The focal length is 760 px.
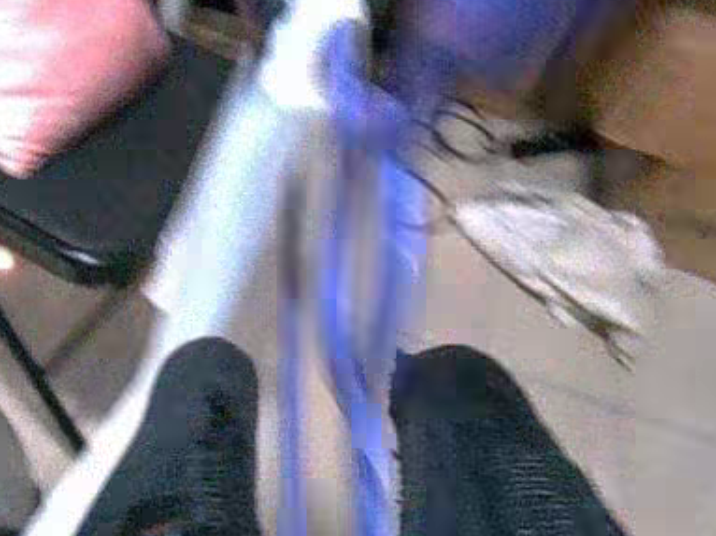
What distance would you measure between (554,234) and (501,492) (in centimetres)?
131.7

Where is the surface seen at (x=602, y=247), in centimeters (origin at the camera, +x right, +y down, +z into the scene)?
(40.8, -3.2, 132.2)

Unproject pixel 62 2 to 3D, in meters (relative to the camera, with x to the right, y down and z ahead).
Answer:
(-0.290, -0.259, 0.725)

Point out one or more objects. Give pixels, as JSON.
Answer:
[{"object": "purple wire", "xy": [356, 309]}]

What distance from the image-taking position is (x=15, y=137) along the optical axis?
734mm

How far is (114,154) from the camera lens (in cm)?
79.8

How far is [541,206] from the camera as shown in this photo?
1.407 m

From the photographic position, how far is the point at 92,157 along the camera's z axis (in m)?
0.785

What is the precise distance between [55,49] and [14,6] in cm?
5.3

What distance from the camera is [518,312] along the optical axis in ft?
4.161

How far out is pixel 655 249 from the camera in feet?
4.404

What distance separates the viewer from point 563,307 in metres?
1.265

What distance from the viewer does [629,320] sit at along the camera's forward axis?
121.4 cm
